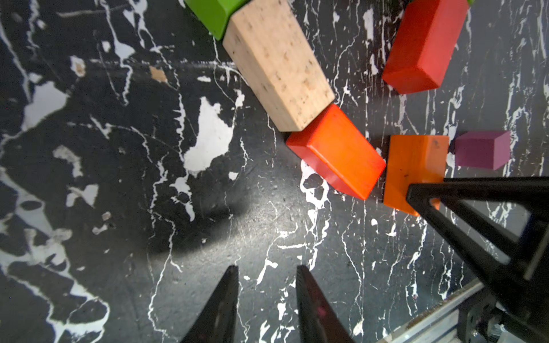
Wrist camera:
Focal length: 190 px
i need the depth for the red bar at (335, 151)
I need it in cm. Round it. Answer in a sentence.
It's 11 cm away.
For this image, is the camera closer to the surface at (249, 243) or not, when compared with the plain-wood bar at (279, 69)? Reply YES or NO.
NO
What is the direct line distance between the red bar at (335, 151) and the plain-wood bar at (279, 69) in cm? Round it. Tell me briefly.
Close to 5 cm.
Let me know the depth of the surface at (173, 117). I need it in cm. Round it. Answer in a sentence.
I'd say 11 cm.
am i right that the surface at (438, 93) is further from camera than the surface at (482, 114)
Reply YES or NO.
NO
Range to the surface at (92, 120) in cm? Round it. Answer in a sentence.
I'd estimate 9 cm.
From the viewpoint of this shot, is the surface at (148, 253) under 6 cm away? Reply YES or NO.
NO
